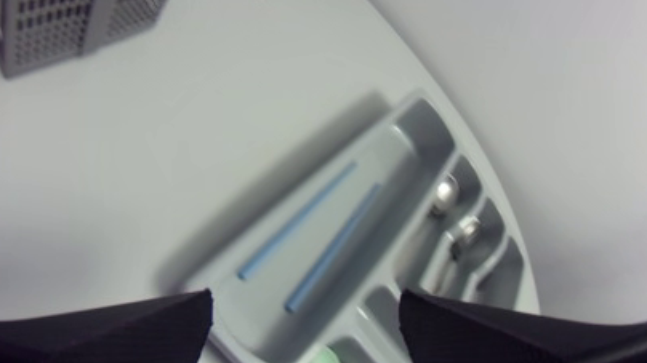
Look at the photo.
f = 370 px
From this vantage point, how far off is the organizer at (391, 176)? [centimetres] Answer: ~40.2 cm
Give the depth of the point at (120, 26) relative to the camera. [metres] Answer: ~0.238 m
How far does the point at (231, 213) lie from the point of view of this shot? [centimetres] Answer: ~26.1 cm
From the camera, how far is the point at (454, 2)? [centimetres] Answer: ~54.2 cm
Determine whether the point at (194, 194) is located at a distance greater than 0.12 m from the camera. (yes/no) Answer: Yes
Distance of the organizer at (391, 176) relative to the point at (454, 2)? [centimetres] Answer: ~36.5 cm
